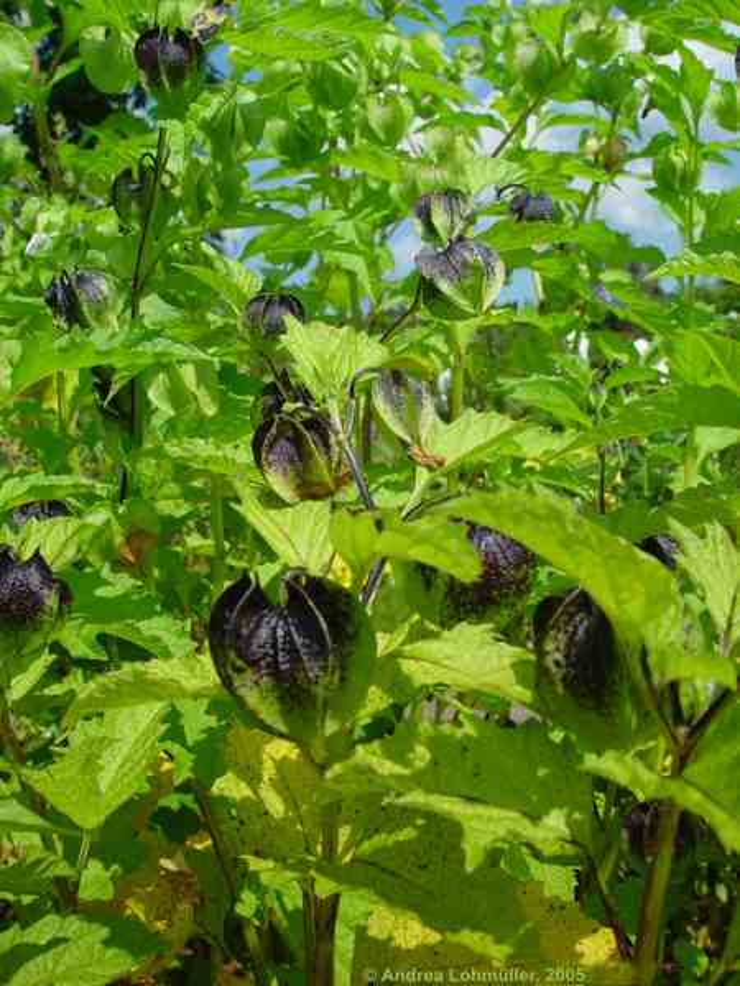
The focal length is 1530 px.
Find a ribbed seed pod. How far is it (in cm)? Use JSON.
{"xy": [576, 648], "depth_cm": 29.4}
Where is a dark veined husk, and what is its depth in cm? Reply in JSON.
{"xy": [295, 656], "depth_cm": 29.9}
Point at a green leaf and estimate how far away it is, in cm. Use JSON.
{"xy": [481, 779], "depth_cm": 32.0}
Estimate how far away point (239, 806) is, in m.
0.38
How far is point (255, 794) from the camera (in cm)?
39.0
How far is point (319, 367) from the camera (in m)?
0.36
